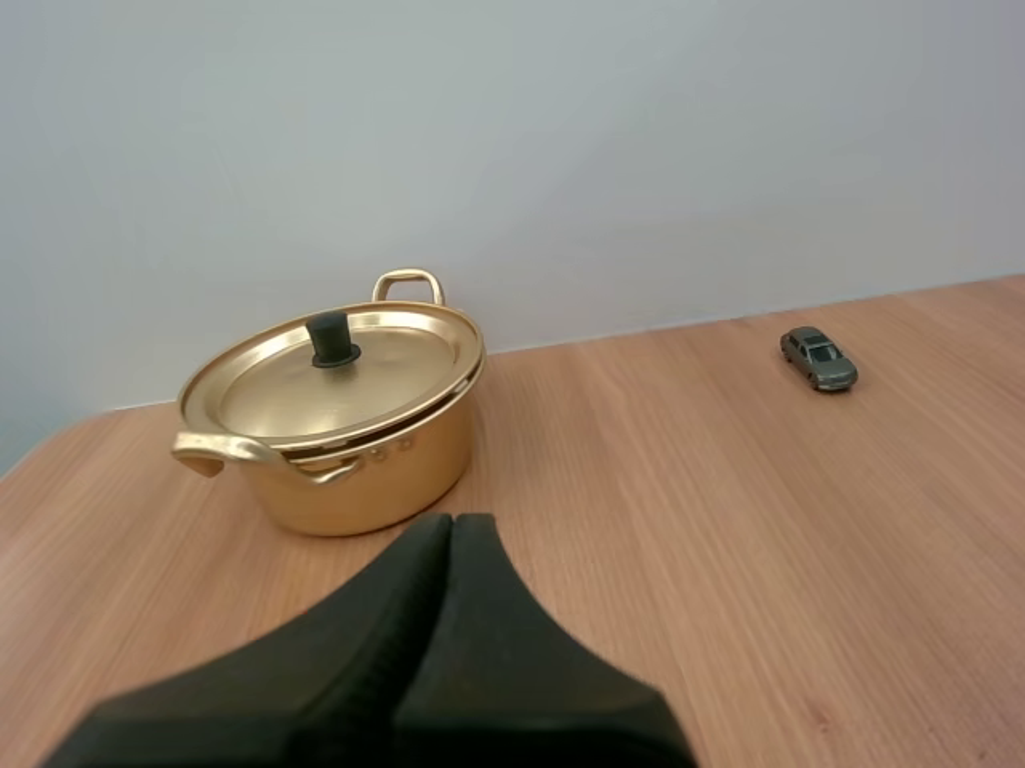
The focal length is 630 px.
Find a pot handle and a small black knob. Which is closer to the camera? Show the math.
Pot handle: at (396, 276), depth: about 43.0 cm
Small black knob: at (337, 351), depth: about 34.2 cm
Compare the depths: 34.2 < 43.0
Closer: small black knob
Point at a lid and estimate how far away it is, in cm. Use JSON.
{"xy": [325, 380], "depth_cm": 33.0}
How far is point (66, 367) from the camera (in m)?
0.480
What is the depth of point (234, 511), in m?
0.371
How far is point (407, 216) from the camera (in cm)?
44.5
